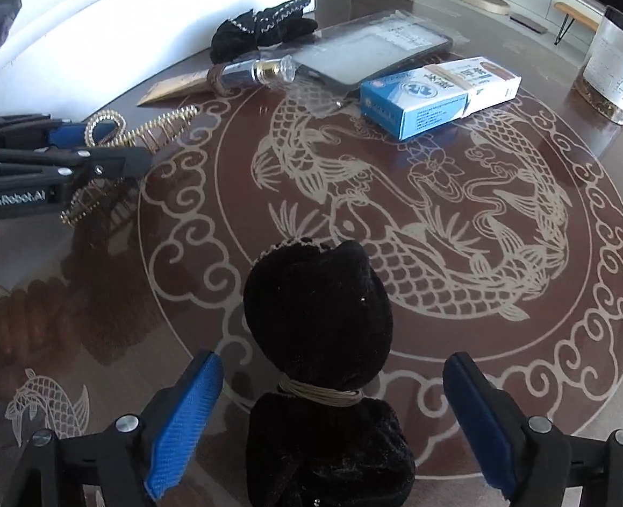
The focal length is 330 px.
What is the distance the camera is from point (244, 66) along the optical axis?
0.21 meters

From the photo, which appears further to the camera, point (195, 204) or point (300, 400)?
point (195, 204)

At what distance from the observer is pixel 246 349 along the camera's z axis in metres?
0.14

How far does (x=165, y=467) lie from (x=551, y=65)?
0.49 metres

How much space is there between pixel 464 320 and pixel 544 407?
0.205 feet

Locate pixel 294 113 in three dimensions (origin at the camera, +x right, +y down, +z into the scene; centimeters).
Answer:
(-1.3, -9.8, 21.7)

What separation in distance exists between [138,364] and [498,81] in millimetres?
299

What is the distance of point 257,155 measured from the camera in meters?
0.20

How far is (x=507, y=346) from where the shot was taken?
0.13 m

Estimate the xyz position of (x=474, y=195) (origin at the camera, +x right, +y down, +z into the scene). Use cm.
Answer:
(9.6, -3.5, 17.7)

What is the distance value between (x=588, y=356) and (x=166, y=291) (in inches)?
8.94

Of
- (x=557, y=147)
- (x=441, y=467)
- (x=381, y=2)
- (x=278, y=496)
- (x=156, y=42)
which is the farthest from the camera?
(x=381, y=2)

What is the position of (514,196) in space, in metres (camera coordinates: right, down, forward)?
(0.125, -0.037, 0.176)

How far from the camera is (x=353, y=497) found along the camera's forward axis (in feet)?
0.25

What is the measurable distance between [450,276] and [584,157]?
0.19m

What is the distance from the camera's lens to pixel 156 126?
183mm

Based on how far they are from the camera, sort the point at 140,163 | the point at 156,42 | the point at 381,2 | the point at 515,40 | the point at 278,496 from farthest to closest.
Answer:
the point at 381,2
the point at 515,40
the point at 156,42
the point at 140,163
the point at 278,496

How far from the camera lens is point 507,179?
183 millimetres

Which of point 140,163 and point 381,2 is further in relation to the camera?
point 381,2

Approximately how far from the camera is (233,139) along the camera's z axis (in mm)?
208

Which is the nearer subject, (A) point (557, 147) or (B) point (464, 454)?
(B) point (464, 454)

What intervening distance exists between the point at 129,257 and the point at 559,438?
0.672ft

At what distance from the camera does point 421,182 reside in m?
0.18
